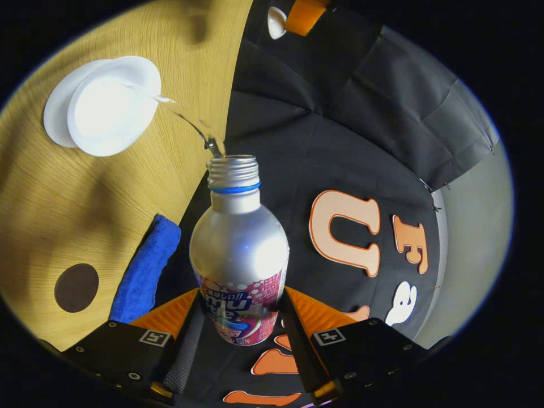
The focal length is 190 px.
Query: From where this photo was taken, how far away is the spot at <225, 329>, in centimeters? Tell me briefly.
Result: The z-distance from the camera to the spot at <225, 329> is 10.2 cm.
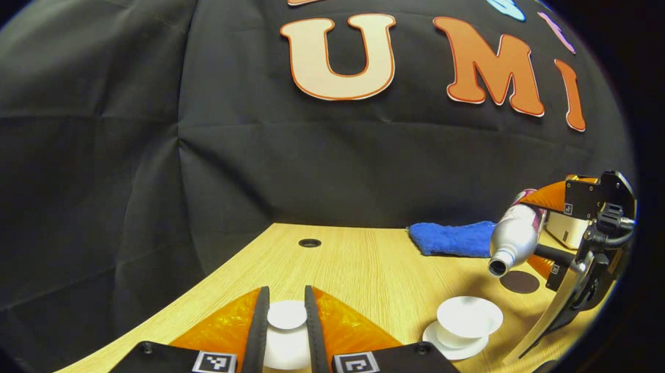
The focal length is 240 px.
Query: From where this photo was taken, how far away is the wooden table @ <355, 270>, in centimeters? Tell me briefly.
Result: The z-distance from the camera to the wooden table @ <355, 270> is 43.2 cm.
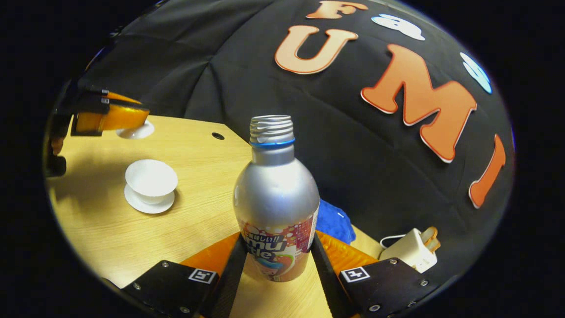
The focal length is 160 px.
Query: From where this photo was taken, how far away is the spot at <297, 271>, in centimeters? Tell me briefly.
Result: The z-distance from the camera to the spot at <297, 271> is 12.0 cm.
